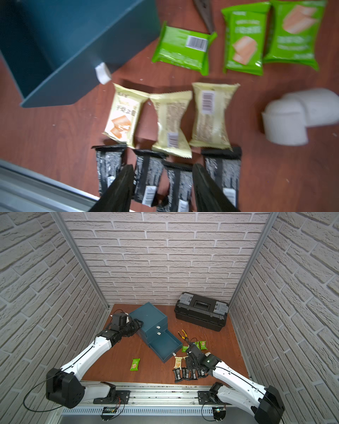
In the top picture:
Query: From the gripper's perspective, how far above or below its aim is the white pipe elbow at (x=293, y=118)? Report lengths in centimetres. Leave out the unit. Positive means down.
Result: -2.1
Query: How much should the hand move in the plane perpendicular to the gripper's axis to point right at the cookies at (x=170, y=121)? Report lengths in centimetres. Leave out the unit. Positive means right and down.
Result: (+0.5, -0.7)
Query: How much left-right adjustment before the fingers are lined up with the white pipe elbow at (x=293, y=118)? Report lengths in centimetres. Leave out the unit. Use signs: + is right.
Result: +13.4
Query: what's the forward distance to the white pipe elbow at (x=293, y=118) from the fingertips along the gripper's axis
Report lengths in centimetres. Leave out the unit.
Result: 4.4
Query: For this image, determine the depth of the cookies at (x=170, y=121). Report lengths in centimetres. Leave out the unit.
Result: 14.4
